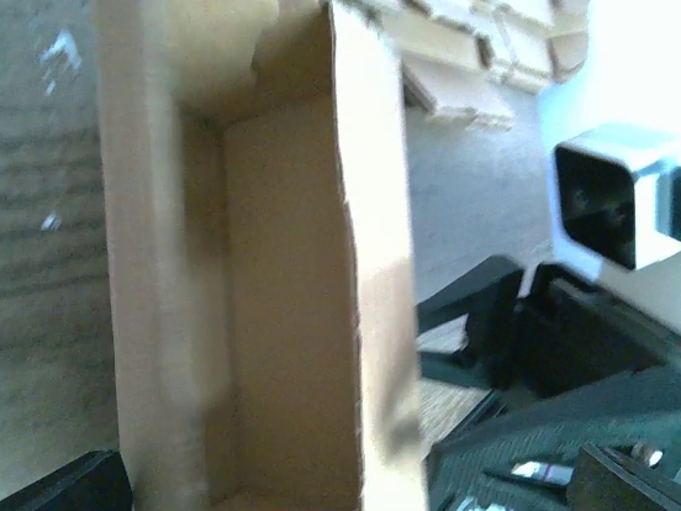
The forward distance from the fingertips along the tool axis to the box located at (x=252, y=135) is 12.5 centimetres.
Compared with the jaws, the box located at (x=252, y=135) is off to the left.
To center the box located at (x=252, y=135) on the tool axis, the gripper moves 3.7 centimetres to the left and 5.1 centimetres up.
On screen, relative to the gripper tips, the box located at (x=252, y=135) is higher.
